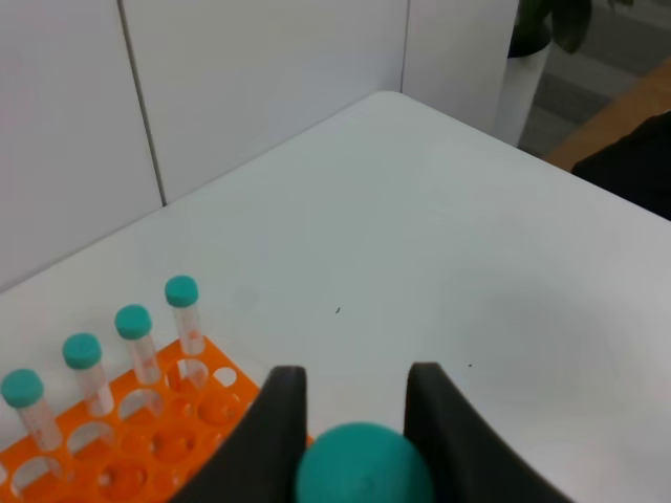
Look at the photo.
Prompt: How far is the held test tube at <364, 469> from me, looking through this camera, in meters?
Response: Around 0.101 m.

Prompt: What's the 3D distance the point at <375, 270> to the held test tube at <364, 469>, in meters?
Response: I'd say 0.500 m.

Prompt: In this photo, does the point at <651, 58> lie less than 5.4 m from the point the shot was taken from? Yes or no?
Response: yes

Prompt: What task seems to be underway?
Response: A capped tube is apparently being moved into or out of an orange rack.

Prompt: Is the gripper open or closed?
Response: It looks closed around a teal-capped tube.

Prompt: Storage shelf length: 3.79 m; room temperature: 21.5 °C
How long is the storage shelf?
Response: 3.79 m

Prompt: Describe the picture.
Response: A gripper with dark fingers is close to a teal cap above a white surface, with an orange rack holding a row of teal-capped tubes to the left and part of a plant in the background.

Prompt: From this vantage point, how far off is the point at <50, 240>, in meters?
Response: Depth: 0.580 m.

